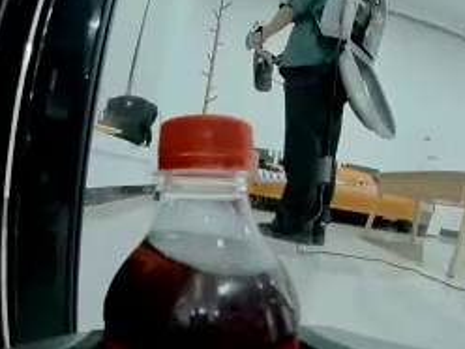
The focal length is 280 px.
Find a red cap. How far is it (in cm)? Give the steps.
Location: (205, 141)
Endpoints: (160, 142), (252, 142)
Size in the image = 252 - 160 = 92 px
Real size ≈ 2.6 cm
Distance = focal length * real size / size in the image = 280 * 2.6 / 92 = 7.9 cm
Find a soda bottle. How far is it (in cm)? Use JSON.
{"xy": [199, 312], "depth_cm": 6.4}
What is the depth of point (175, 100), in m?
2.714
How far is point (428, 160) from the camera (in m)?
2.859
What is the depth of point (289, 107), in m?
1.290
